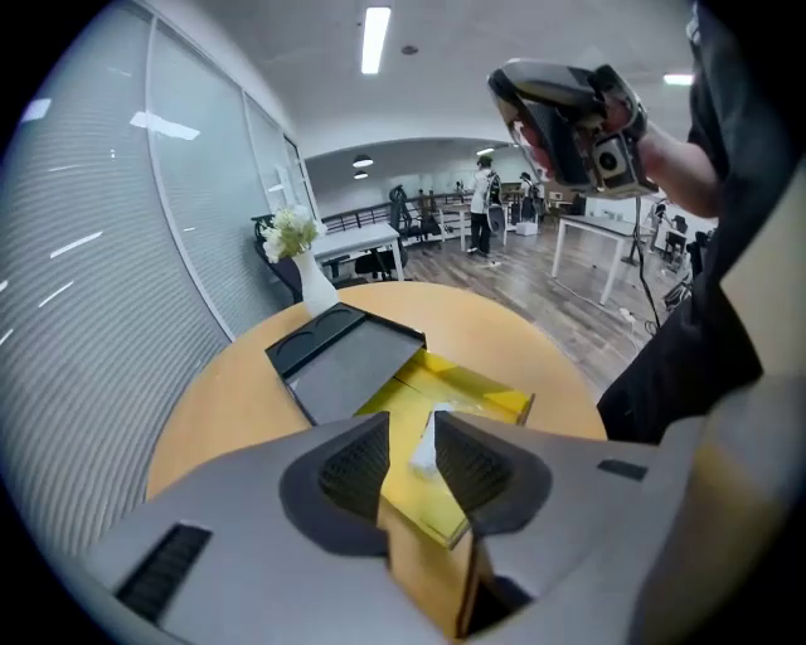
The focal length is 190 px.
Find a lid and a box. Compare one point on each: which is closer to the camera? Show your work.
Lid: at (348, 360), depth ~ 30.2 cm
Box: at (472, 386), depth ~ 27.3 cm
Compare the depths: 27.3 < 30.2
Closer to the camera: box
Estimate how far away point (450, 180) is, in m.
3.989
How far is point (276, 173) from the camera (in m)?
1.437
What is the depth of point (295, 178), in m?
2.096
